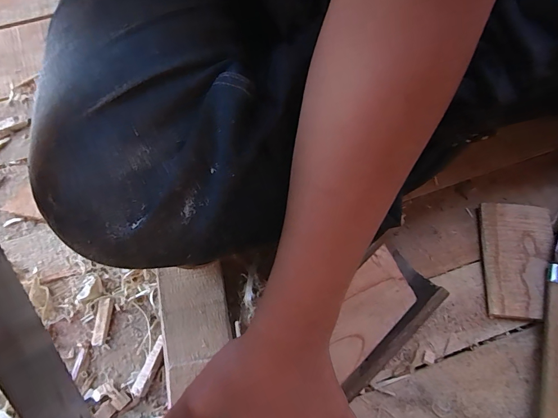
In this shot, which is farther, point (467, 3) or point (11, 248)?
point (11, 248)

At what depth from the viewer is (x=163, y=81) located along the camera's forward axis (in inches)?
8.22

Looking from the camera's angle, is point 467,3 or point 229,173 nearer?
point 467,3

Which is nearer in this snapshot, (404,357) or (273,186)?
(273,186)

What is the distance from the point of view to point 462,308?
34.3cm

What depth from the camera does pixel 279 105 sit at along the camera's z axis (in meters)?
0.222

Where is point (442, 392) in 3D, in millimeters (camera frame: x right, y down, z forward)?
(149, 167, 317)

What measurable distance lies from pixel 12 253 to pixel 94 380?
0.512ft

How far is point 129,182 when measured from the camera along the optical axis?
0.187 m

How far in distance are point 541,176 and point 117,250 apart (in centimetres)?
42.6

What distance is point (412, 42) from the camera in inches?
6.44

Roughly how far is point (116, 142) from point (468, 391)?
35.1 centimetres

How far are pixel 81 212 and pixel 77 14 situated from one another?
144 mm

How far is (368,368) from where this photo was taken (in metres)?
0.298

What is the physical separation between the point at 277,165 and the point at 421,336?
0.233 m

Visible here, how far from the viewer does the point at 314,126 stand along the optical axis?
0.198 metres

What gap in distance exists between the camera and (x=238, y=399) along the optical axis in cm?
21.6

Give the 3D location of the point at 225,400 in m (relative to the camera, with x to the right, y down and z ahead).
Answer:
(-0.032, 0.118, 0.217)

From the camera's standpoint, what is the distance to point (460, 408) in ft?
1.026

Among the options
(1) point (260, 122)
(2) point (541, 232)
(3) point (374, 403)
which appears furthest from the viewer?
(2) point (541, 232)

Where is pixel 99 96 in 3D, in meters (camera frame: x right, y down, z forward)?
(-0.099, -0.062, 0.197)

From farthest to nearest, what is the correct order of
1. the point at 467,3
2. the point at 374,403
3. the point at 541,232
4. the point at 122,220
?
the point at 541,232
the point at 374,403
the point at 122,220
the point at 467,3

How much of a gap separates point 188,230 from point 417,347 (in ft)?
0.821
